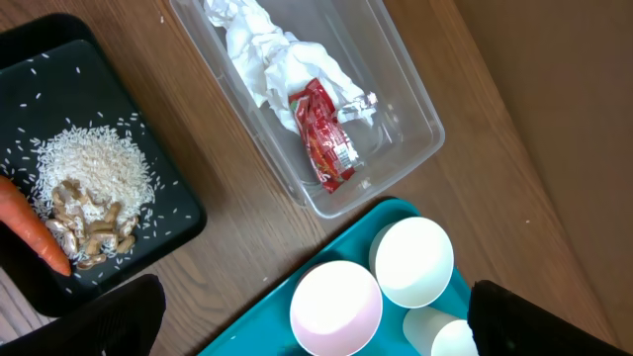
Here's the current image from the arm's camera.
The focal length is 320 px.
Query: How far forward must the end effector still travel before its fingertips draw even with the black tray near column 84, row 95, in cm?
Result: 29.2
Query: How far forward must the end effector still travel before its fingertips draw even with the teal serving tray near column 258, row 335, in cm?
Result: 20.9
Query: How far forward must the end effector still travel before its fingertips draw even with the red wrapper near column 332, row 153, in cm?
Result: 31.3
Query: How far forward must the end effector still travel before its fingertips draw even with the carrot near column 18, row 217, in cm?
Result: 20.3
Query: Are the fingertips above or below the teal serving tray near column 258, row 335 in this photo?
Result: above
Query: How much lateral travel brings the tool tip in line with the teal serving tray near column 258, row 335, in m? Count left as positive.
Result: 0.075
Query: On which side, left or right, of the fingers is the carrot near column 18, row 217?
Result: left
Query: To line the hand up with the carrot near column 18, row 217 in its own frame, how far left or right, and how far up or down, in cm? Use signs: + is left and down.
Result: [30.6, 10.6]
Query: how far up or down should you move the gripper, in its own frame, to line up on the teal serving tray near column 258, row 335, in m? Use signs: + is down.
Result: 0.289
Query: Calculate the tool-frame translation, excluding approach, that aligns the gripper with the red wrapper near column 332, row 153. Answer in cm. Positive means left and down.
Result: [-1.9, 8.0]
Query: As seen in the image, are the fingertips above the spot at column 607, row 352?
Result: yes
